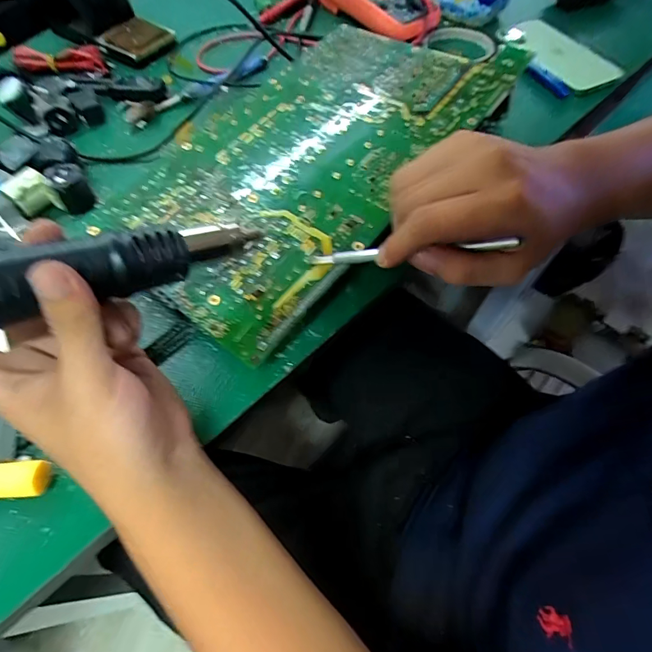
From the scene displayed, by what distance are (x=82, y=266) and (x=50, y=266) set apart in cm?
2.2

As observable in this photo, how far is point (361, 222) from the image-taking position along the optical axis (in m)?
0.293

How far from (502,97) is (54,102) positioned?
1.434 ft

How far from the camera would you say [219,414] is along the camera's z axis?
26.8 cm

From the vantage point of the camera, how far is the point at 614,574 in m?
0.189

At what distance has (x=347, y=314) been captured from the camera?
1.002ft

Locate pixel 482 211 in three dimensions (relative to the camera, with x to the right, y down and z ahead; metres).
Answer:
(0.077, -0.056, 0.197)

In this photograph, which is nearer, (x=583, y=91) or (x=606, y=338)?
(x=583, y=91)

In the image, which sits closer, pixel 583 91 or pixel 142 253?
pixel 142 253

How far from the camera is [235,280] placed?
0.278 m

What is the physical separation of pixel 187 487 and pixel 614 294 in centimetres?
142.8

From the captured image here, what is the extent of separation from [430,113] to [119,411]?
330 mm

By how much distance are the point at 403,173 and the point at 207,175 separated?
0.177m

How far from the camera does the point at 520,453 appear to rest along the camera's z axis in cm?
33.6

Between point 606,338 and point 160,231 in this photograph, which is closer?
point 160,231

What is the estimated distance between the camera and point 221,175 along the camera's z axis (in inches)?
12.87

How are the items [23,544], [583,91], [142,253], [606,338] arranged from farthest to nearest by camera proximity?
[606,338] → [583,91] → [23,544] → [142,253]

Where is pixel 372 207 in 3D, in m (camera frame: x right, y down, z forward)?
(0.035, -0.089, 0.298)

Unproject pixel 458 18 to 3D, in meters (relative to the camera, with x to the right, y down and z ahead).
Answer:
(0.178, -0.413, 0.536)

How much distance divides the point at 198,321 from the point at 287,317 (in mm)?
60

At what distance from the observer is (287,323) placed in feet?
0.847

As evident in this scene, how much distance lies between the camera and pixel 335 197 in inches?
11.96

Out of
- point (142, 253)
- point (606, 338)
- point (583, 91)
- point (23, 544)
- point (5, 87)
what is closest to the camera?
point (142, 253)
